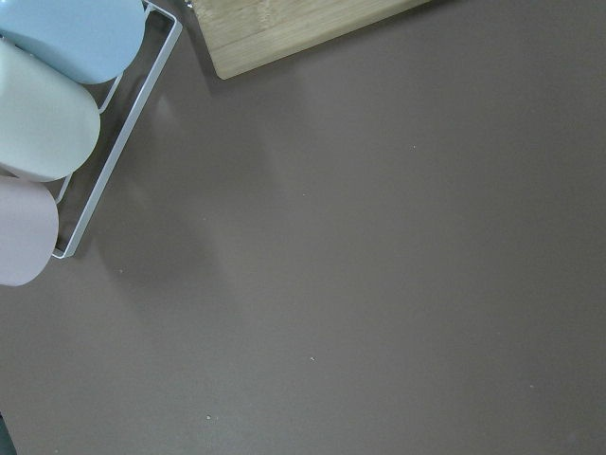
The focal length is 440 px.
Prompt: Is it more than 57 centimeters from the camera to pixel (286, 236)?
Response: nope

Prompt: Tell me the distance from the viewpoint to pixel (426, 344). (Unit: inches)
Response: ~14.9 inches

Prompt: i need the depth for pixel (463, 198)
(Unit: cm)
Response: ~36.8 centimeters

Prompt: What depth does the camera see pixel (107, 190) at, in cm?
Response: ~38.9 centimeters

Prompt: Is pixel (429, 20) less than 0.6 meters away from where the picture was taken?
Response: yep

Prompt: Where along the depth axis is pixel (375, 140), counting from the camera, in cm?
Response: ~36.9 centimeters

